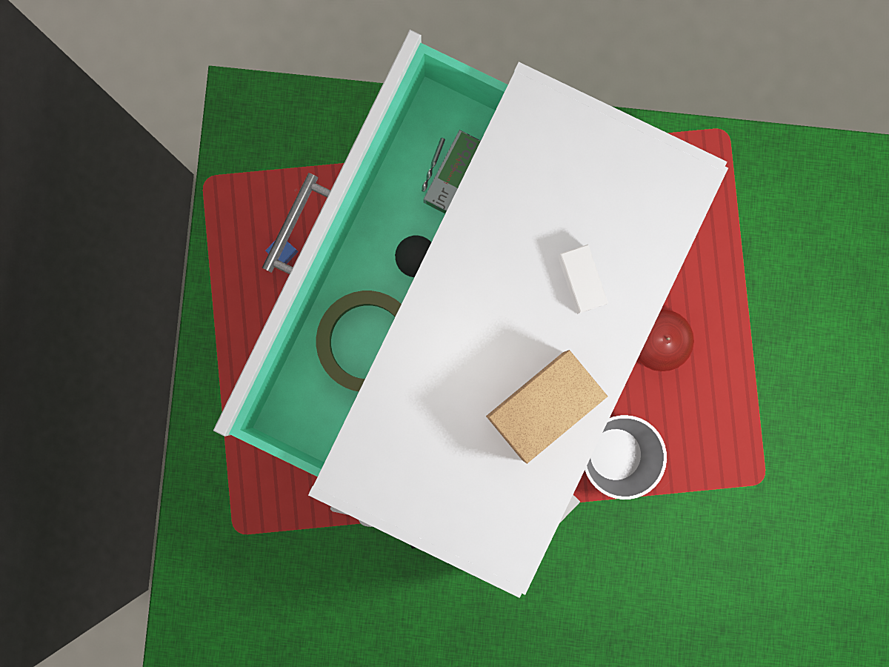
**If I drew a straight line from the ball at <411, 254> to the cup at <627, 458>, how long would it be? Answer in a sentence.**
It's about 0.37 meters.

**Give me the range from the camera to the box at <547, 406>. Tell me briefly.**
Approximately 1.23 meters.

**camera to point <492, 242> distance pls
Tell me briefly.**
Roughly 1.30 meters from the viewpoint.

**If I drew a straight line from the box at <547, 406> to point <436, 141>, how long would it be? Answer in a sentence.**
My estimate is 0.35 meters.

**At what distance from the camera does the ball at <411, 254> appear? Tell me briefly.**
Maybe 1.38 meters.

